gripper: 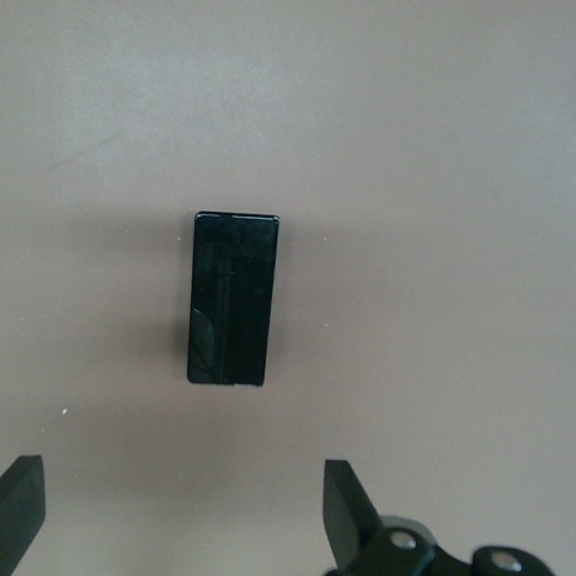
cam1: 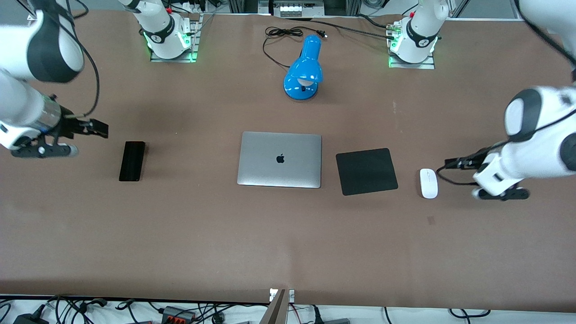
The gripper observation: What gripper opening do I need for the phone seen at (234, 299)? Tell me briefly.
The true width of the phone seen at (234, 299) is 2.7 in.
